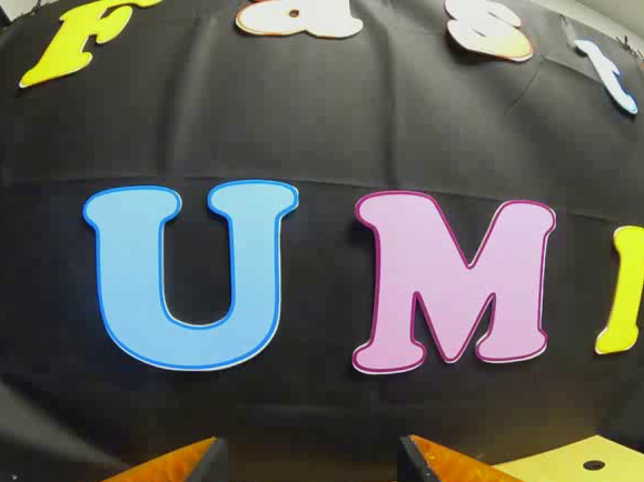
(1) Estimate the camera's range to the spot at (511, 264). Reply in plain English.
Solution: Around 51.2 centimetres.
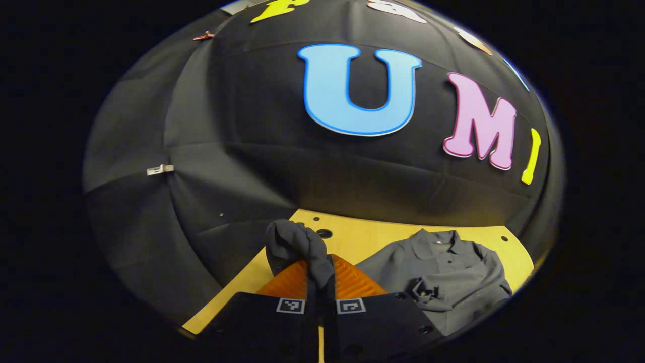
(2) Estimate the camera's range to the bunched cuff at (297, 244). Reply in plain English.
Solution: Around 13.1 centimetres.
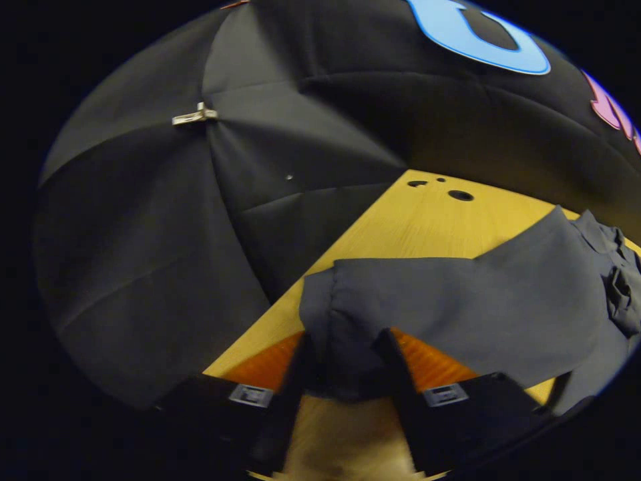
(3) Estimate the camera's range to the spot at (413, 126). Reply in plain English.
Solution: Around 38.5 centimetres.
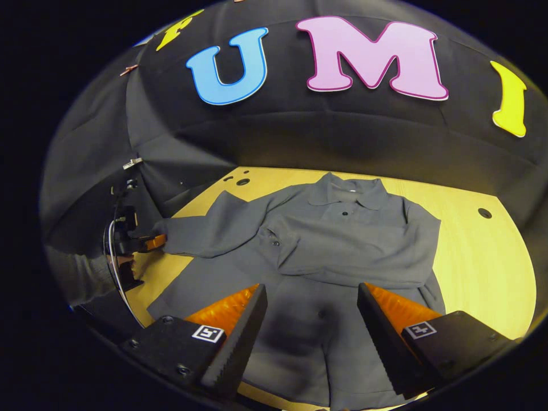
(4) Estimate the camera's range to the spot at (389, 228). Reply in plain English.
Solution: Around 32.9 centimetres.
